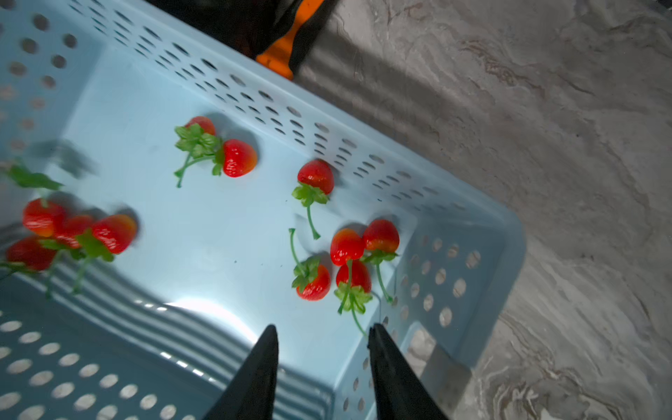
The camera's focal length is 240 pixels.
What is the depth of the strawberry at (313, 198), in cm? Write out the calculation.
Actual size ~ 2.5 cm
Edge pixels: (292, 192), (327, 202)
Size in pixels = sqrt((327 - 292)**2 + (202 - 192)**2) = 36 px
Distance from the camera = focal length * actual size / size in pixels = 240 * 2.5 / 36 = 16.7 cm
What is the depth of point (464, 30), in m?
0.191
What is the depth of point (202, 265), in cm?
17.9
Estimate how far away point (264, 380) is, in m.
0.065
